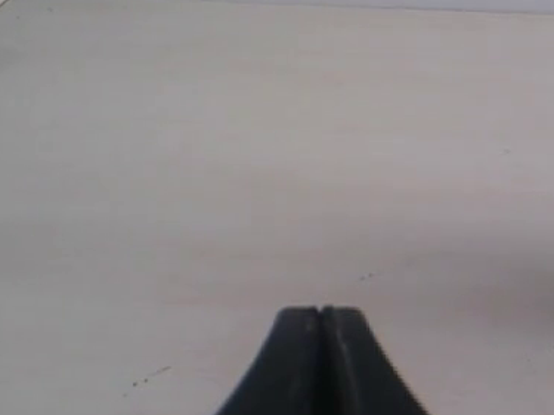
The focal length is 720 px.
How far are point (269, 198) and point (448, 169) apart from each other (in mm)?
116

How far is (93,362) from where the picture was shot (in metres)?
0.35

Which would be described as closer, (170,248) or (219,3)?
(170,248)

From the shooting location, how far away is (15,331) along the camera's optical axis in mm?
368

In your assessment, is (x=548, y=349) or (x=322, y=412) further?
(x=548, y=349)

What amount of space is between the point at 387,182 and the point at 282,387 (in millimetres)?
366

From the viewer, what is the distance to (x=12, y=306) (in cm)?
38.2

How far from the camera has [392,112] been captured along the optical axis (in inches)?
20.14

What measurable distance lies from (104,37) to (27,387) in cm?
36.3

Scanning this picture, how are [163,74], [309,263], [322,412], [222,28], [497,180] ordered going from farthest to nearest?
[222,28] → [163,74] → [497,180] → [309,263] → [322,412]

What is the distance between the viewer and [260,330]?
1.182 ft

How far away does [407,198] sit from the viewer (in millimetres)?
435

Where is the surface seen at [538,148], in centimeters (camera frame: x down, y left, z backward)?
(-3.9, -17.2, -47.1)

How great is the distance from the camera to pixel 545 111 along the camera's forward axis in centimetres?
50.6

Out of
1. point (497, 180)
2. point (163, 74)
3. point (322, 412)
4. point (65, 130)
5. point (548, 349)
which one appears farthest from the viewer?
point (163, 74)

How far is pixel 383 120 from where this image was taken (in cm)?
50.5

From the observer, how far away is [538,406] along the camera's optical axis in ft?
1.04

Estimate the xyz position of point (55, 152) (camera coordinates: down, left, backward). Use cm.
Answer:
(-3.6, 14.5, -48.8)

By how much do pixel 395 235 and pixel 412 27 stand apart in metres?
0.28

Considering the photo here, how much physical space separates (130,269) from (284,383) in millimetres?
316

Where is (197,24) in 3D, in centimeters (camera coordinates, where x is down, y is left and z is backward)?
(-16.2, 7.0, -64.0)

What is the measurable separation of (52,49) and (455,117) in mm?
335

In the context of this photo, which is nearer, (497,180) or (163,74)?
(497,180)
